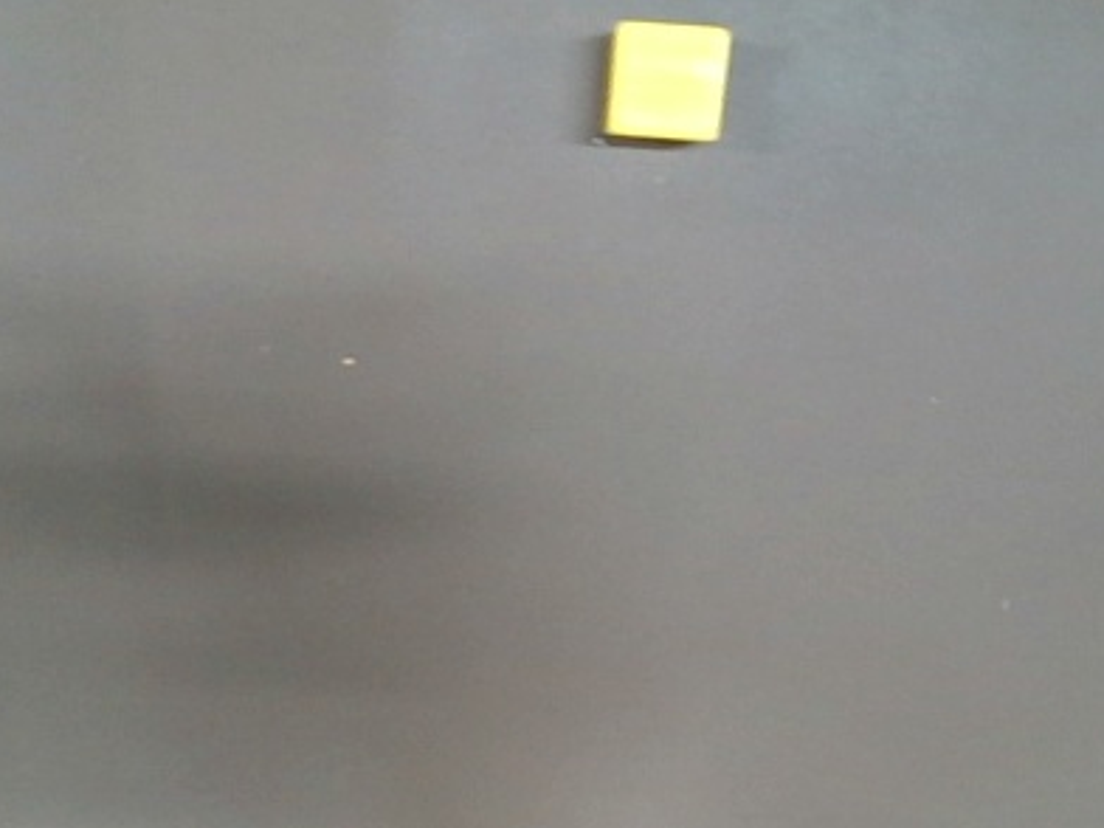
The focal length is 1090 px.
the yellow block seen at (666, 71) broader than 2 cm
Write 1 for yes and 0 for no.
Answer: 1
